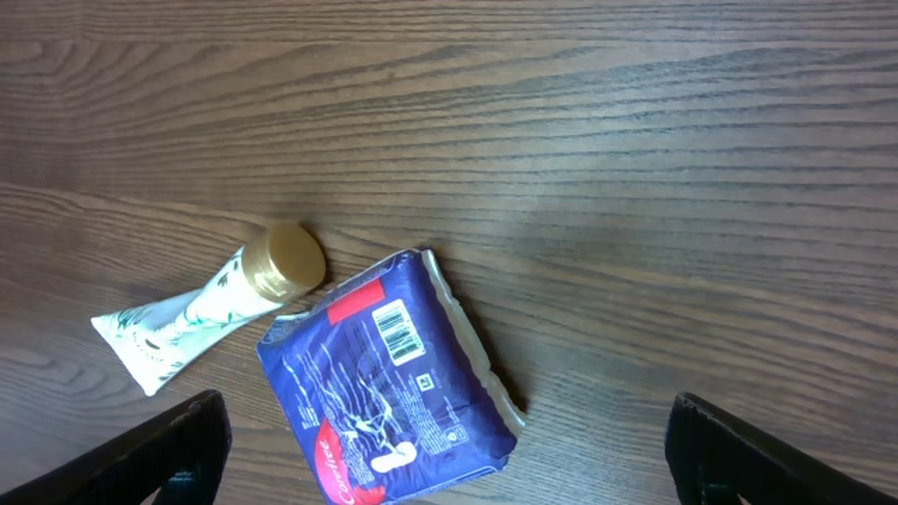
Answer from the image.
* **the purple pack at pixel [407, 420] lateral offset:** 2 cm to the left
